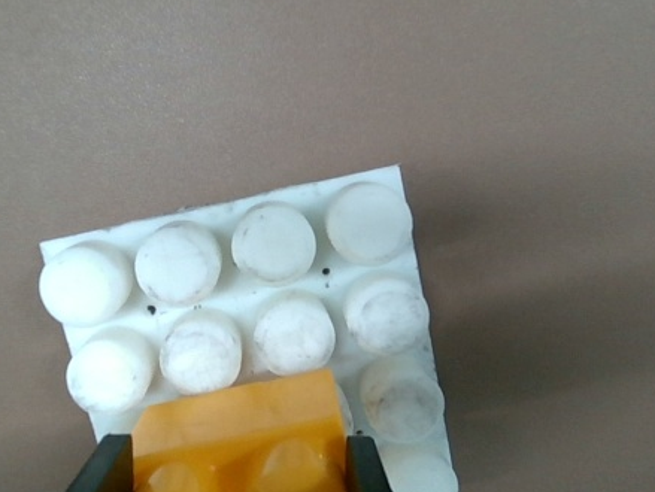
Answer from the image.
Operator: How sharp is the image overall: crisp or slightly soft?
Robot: Slightly soft
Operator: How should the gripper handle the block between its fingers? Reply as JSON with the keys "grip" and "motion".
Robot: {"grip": "firm, on opposite sides", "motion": "slow and steady"}
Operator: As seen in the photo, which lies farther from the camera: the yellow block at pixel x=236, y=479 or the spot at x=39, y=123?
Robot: spot at x=39, y=123
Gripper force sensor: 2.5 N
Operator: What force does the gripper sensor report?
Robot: 2.5 N
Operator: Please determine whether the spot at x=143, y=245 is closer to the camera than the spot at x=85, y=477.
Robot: nope
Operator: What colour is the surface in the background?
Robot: The background surface is brown.
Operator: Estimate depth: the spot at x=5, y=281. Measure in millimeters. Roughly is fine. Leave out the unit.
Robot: 198
